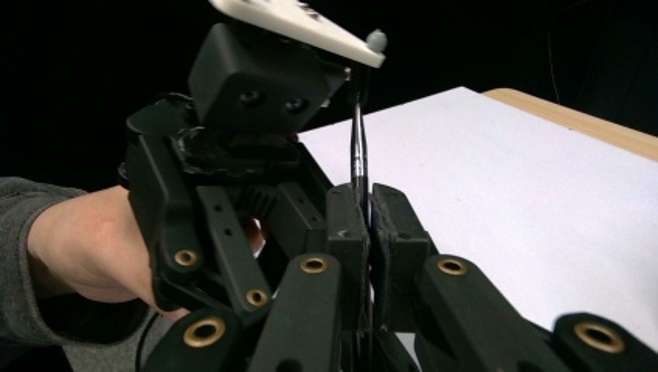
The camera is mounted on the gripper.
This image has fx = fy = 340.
Please give distance of the surface at [641, 126] from the surface at [263, 121]. (in centimeters) Reply in plain English.
My estimate is 148.8 centimeters.

Camera-wise, the surface at [627, 130] or the surface at [263, 121], which is closer? Reply in plain English.
I'd say the surface at [263, 121].

So how far away from us is the surface at [151, 216] in this picture in centimeters? Reply in plain English.
Estimated at 11.2 centimeters.

Measure the straight-line distance from the surface at [402, 172] to the surface at [151, 216]. (in centimeters) Reply in plain English.
Around 32.0 centimeters.

Estimate the distance that separates the surface at [491, 192] and the surface at [404, 227]. (in centimeters) Reply in plain English.
Straight line: 30.5 centimeters.

From the camera, how far is the surface at [402, 172] in centimeters? Reply in plain English.
Maybe 39.6 centimeters.

What's the depth of the surface at [491, 192] in this frame in centimeters? Reply in plain English.
34.5 centimeters.

depth of the surface at [404, 227]
(in centimeters) Reply in plain English.
Roughly 7.9 centimeters from the viewpoint.

